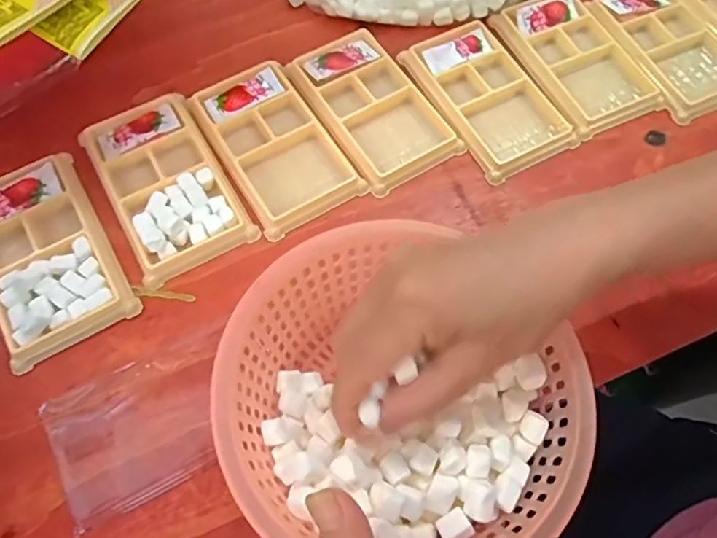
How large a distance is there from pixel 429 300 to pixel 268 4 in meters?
0.35

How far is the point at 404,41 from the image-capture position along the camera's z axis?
426 mm

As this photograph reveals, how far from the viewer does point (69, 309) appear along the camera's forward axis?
325 mm

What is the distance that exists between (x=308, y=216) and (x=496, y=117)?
6.65 inches

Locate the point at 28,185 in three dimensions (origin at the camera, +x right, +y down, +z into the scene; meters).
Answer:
(-0.222, -0.056, 0.355)

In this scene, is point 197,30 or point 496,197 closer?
point 496,197

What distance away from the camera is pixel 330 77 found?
402mm

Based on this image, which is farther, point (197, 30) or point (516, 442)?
point (197, 30)

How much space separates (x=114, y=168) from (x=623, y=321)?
0.36 meters

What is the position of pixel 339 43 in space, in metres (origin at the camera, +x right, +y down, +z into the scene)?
(-0.015, -0.179, 0.419)

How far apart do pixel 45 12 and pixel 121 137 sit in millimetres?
107

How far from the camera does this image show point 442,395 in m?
0.23

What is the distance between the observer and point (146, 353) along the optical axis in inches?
12.86

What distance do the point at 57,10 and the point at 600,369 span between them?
37.5 centimetres

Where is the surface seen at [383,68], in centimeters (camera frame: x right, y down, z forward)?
(2.0, -15.8, 41.5)

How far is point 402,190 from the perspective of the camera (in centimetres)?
38.0

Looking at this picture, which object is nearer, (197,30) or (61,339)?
(61,339)

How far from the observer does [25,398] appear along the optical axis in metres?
0.31

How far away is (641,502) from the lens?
0.41 metres

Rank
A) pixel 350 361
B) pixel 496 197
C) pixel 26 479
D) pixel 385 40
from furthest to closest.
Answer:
pixel 385 40
pixel 496 197
pixel 26 479
pixel 350 361

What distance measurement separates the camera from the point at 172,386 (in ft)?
1.04

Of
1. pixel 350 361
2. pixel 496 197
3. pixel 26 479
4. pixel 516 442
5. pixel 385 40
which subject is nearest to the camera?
pixel 350 361

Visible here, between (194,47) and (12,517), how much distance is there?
13.78 inches
